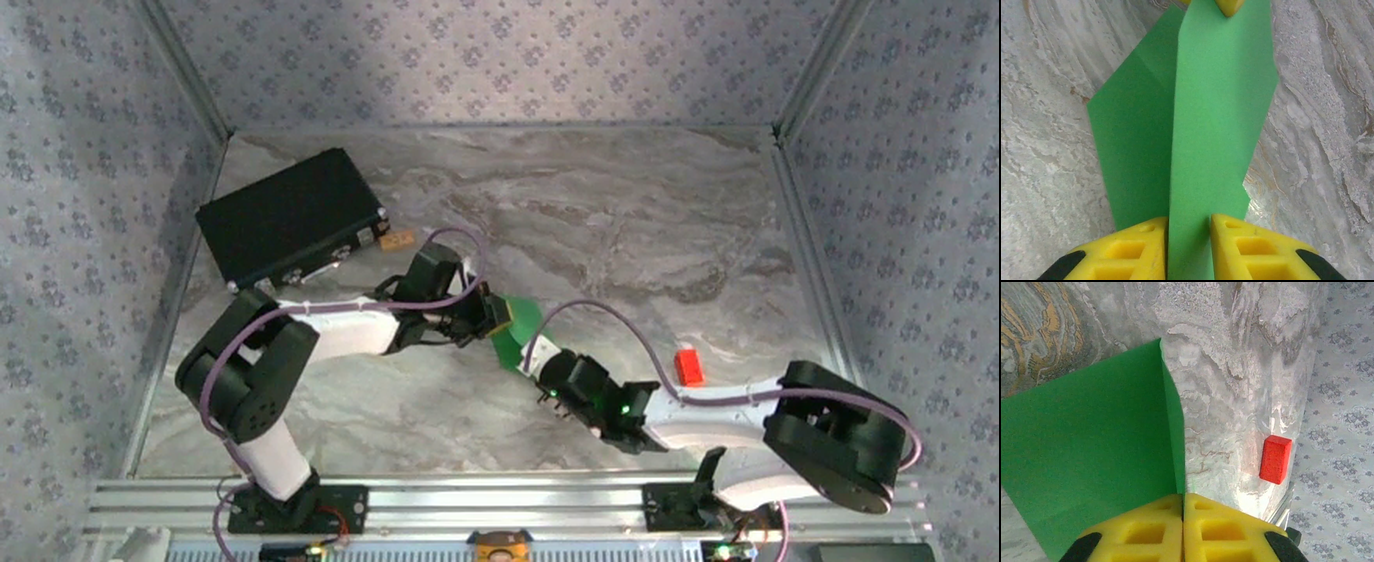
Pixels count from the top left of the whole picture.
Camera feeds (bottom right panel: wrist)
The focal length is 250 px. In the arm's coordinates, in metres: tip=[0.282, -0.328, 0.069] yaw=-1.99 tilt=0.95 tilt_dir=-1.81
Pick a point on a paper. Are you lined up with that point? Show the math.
Paper: pixel (1093, 451)
Where the gripper would land if it went straight down: (1102, 469)
Offset right in the image ≈ -0.004 m
Offset up in the image ≈ 0.010 m
Image right, in the arm's axes = (cos(yaw), sin(yaw)) = (cos(-1.99), sin(-1.99)) = (-0.407, -0.913)
Image up, in the arm's axes = (-sin(yaw), cos(yaw)) = (0.913, -0.407)
Move = offset right × image right + offset up × image up = -0.004 × (-0.407, -0.913) + 0.010 × (0.913, -0.407) = (0.011, 0.000) m
Target = tip + move = (0.282, -0.328) + (0.011, 0.000) = (0.293, -0.328) m
Distance to move = √(0.011² + 0.000²) = 0.011 m
Lined up (within 0.02 m)? 0.011 < 0.02, so yes
